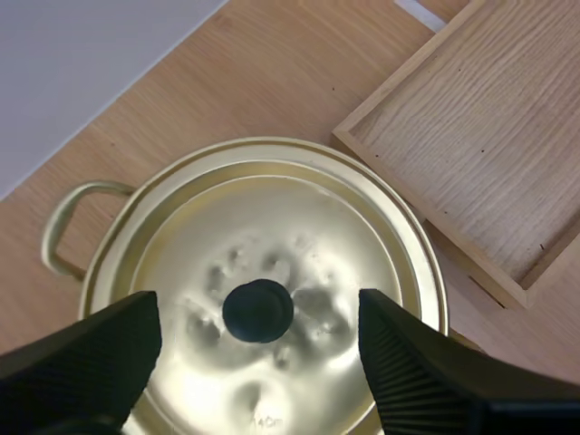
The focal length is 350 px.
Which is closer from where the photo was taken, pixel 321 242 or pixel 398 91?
pixel 321 242

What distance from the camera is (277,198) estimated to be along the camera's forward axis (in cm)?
17.8

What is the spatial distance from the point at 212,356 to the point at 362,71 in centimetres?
22.2

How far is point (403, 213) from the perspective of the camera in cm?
17.1

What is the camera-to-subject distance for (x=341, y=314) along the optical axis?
0.161 meters

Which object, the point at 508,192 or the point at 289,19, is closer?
the point at 508,192

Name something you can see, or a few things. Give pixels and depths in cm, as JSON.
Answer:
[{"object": "knob", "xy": [259, 312], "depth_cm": 13.8}, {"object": "lidded gold pot", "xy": [110, 262], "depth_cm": 17.0}]

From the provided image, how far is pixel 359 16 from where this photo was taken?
0.275 meters

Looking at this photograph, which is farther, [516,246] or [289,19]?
[289,19]

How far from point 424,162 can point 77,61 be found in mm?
281

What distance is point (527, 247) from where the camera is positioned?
0.738 ft

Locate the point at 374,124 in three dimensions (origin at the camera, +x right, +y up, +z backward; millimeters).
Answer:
(55, 65, -247)

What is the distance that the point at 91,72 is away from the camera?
278 mm

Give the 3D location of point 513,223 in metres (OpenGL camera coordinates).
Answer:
(0.142, -0.004, -0.229)

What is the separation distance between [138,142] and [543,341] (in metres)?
0.310

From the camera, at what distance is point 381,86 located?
237mm

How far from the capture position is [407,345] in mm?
78

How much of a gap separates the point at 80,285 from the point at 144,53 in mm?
184
